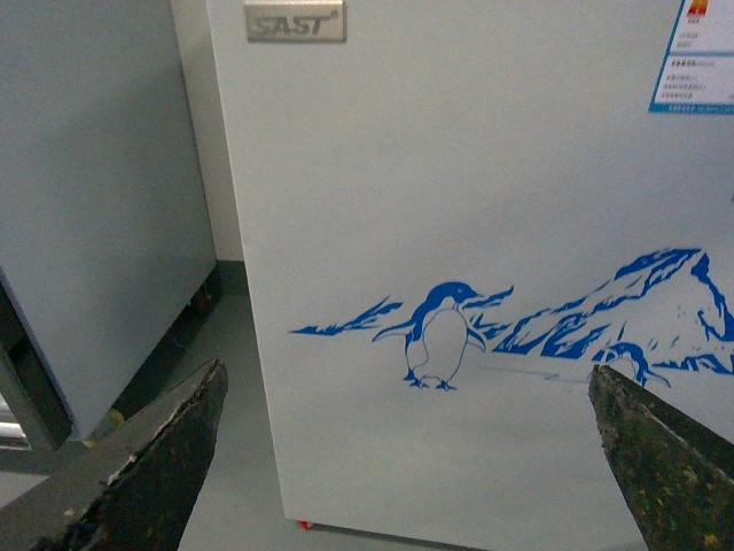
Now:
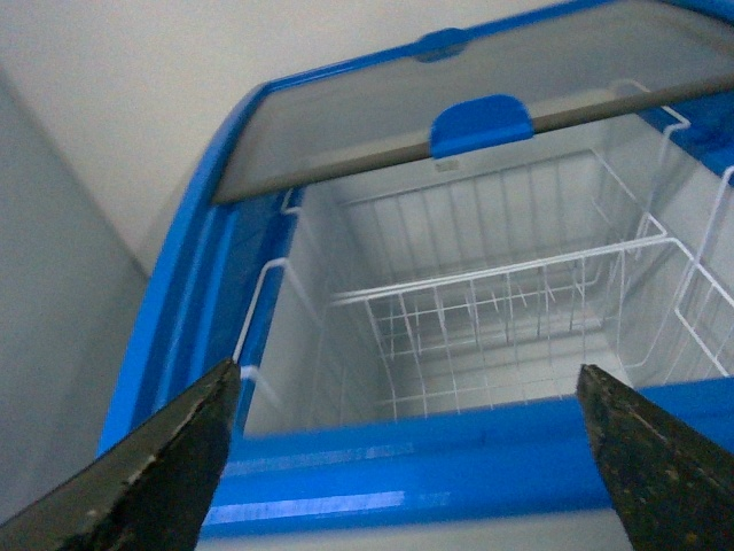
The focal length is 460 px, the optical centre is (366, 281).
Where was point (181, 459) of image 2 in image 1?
on the gripper
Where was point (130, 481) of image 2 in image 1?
on the gripper
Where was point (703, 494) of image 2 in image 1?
on the gripper
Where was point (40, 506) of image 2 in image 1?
on the gripper
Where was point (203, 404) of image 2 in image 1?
on the gripper
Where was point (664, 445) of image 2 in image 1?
on the gripper
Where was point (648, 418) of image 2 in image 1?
on the gripper
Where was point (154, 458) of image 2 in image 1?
on the gripper
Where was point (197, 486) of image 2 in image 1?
on the gripper
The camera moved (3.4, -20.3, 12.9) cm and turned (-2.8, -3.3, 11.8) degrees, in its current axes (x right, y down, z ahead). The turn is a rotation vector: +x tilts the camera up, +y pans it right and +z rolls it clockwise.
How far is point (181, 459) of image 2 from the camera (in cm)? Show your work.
Match in image 1: it moves with the camera, so can't triangulate
Depth by eye ≈ 7.5 cm
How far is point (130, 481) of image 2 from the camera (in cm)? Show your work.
Match in image 1: it moves with the camera, so can't triangulate
Depth by eye ≈ 6.4 cm
